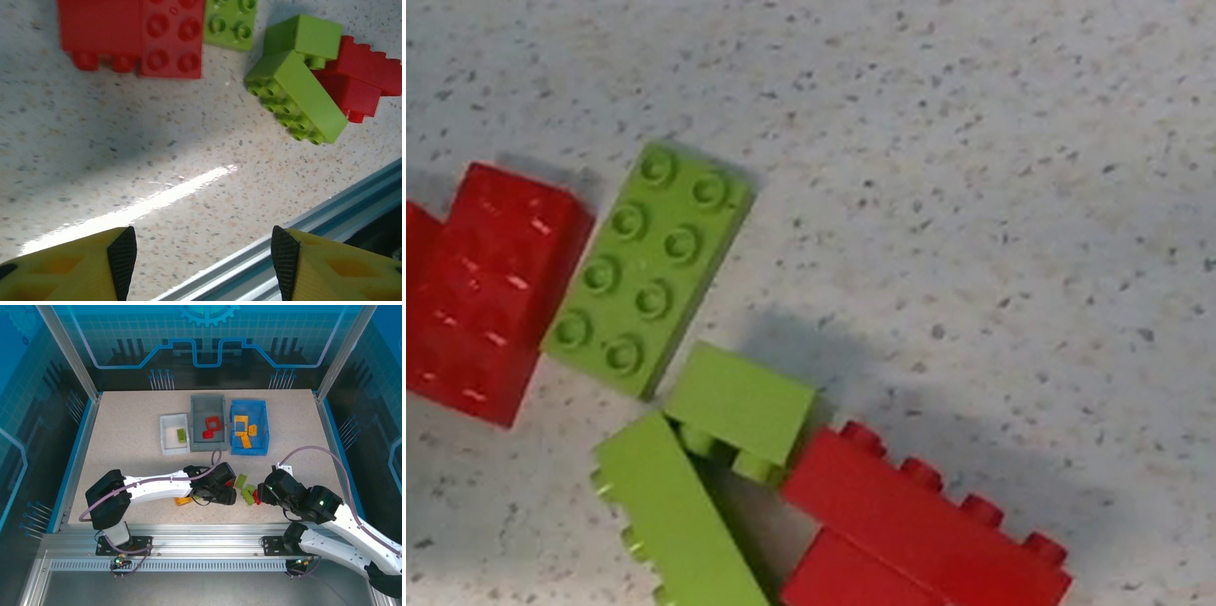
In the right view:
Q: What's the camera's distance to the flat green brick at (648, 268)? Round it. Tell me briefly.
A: The flat green brick at (648, 268) sits about 11 in away.
